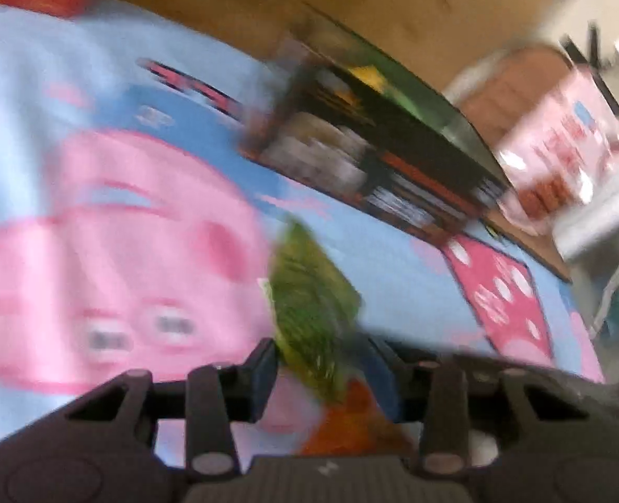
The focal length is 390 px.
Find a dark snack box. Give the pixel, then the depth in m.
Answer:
[370, 148], 0.238 m

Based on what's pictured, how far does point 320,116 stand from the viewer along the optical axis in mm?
219

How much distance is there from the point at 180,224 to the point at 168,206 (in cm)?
1.1

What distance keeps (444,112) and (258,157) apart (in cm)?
21.0

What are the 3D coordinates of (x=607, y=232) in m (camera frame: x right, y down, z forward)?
(0.581, -0.039, 0.598)

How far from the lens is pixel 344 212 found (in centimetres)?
26.6

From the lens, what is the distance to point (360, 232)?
265mm

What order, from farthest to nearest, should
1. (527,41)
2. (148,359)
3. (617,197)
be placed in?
(617,197), (527,41), (148,359)

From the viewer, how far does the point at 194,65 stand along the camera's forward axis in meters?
0.27

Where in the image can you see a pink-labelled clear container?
(564,142)

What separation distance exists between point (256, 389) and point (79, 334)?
0.08 meters

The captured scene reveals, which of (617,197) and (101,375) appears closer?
(101,375)

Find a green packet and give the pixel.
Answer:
(312, 309)

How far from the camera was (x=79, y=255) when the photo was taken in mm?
142

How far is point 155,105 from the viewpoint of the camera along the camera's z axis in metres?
0.22

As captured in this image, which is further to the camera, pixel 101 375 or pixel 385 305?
pixel 385 305

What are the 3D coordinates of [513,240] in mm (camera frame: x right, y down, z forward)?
(265, -15, 458)

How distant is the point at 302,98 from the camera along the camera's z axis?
20.9cm

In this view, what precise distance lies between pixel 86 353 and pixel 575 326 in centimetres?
58.3

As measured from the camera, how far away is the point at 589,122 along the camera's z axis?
37.1cm
